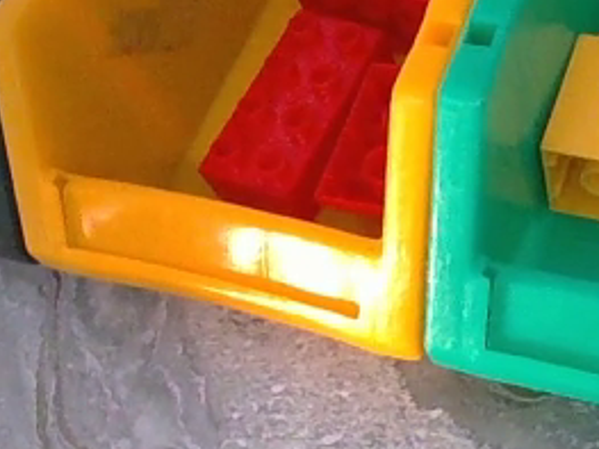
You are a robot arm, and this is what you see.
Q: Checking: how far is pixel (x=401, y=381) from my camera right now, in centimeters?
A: about 24 centimeters
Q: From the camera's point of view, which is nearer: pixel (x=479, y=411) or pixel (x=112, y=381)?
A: pixel (x=479, y=411)
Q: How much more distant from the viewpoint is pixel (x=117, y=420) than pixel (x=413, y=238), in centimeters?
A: about 7 centimeters
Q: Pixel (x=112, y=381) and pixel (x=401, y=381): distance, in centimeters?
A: about 9 centimeters
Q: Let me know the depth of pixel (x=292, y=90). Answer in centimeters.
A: about 28 centimeters
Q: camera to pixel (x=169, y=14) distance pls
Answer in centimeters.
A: about 28 centimeters
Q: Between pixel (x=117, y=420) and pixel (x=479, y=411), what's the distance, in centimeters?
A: about 11 centimeters
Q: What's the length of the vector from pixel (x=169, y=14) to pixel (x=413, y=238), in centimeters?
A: about 12 centimeters
